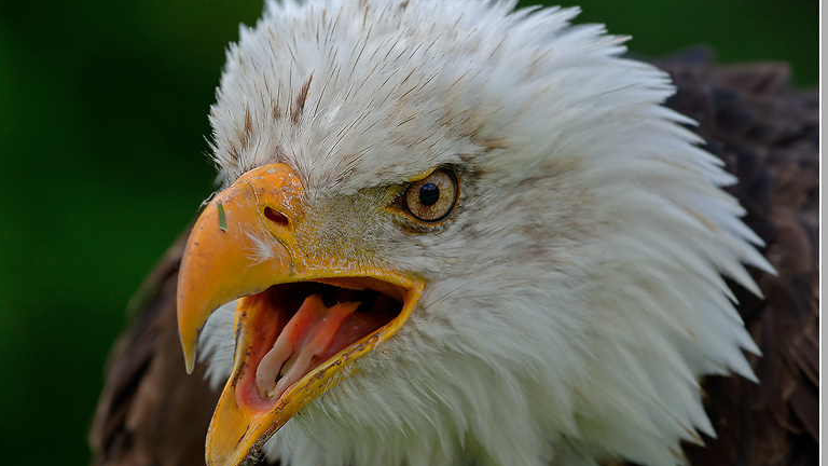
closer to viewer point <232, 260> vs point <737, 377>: point <232, 260>
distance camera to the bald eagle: 35.3 cm
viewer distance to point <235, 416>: 33.7 cm
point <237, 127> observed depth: 36.2 cm
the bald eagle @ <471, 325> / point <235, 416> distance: 6.3 cm
